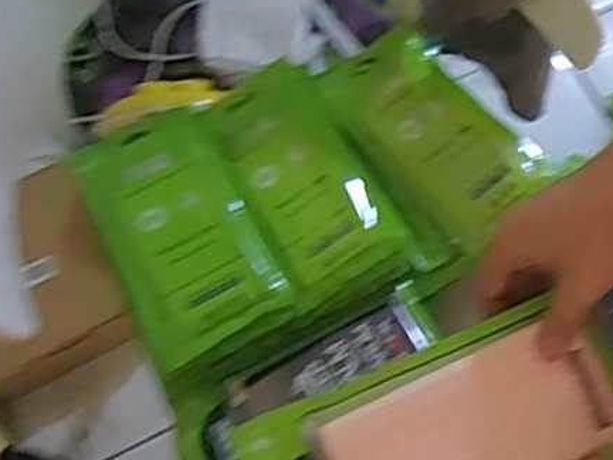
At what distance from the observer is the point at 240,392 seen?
693 mm

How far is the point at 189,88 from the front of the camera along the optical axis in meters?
1.081

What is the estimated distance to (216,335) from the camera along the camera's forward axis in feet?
2.143

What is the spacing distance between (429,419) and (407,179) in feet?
0.984

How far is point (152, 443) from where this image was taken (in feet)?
3.911

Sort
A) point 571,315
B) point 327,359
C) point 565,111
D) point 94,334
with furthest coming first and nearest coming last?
1. point 565,111
2. point 94,334
3. point 327,359
4. point 571,315

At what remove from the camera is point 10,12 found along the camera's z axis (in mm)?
669

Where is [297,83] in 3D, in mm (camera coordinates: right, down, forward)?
(-8, -129, 763)

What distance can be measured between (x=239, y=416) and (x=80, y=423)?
0.574 m

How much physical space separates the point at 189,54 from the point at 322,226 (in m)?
0.770

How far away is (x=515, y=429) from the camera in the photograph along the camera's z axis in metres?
0.460

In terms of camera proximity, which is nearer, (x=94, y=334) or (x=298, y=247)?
(x=298, y=247)

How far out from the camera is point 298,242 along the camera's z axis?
2.291ft

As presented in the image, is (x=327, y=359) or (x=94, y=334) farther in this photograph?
(x=94, y=334)

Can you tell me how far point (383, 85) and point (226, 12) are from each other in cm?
64.8

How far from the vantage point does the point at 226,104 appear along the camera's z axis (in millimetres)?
764

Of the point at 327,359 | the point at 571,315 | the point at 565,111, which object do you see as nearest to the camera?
the point at 571,315

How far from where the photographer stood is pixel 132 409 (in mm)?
1206

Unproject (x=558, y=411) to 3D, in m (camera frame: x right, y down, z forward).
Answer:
(0.136, 0.098, 0.459)

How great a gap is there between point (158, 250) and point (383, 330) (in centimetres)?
18.8

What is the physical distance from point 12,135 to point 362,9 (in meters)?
0.800

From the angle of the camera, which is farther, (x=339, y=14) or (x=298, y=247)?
(x=339, y=14)

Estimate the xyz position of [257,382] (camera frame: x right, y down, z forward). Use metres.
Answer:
(-0.039, 0.122, 0.694)
